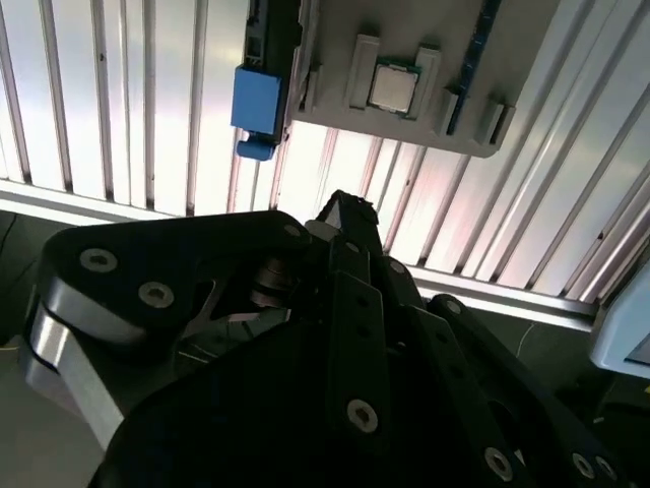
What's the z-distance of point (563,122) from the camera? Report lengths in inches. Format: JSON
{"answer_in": 13.2}

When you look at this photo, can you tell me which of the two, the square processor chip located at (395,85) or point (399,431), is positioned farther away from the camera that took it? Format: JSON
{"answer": "square processor chip located at (395,85)"}

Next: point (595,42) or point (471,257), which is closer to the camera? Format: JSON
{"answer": "point (595,42)"}

